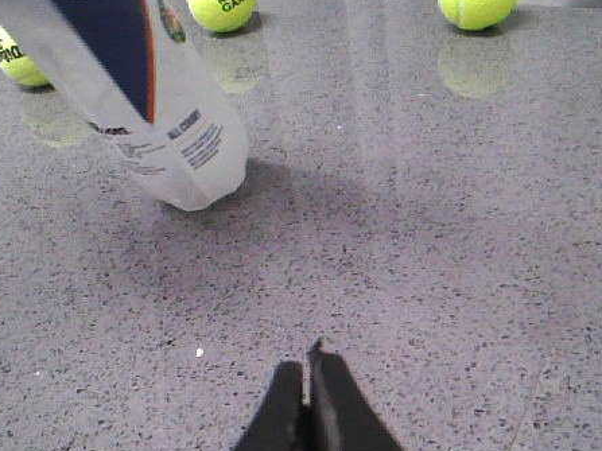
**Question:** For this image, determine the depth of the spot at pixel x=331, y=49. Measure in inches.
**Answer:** Roughly 23.5 in from the viewpoint.

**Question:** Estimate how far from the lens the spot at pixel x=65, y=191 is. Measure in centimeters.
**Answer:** About 45.3 cm from the camera.

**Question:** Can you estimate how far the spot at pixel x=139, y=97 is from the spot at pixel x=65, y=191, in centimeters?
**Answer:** I'd say 15.0 cm.

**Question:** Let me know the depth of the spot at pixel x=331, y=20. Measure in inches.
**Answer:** It's 25.5 in away.

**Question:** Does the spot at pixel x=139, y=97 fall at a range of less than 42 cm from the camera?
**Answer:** Yes.

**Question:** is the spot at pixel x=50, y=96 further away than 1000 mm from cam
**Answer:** No.

